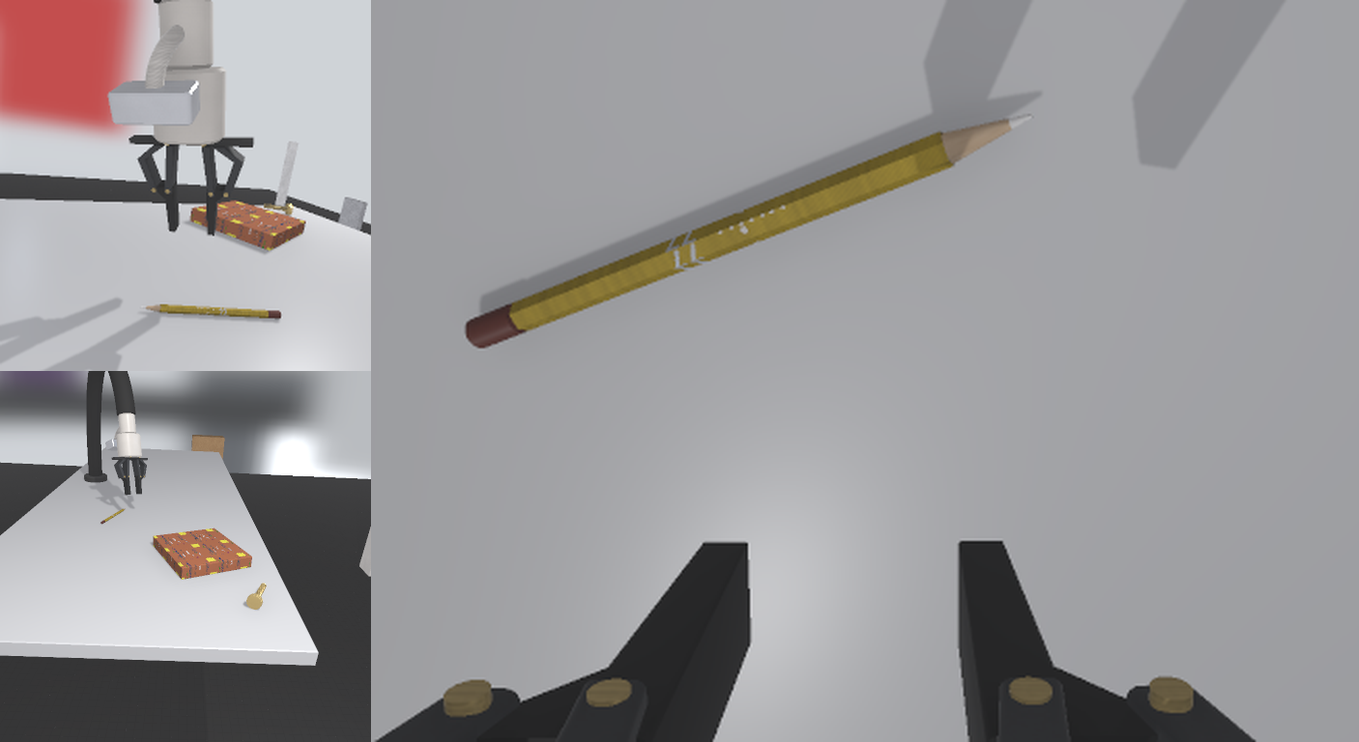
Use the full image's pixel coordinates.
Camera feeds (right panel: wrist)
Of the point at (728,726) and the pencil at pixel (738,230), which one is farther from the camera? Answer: the point at (728,726)
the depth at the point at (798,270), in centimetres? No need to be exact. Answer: 19cm
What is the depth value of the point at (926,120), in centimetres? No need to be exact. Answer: 17cm
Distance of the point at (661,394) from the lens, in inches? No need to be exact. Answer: 8in
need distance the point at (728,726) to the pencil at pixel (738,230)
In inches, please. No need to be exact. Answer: 6in
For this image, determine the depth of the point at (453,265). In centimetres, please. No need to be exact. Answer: 21cm
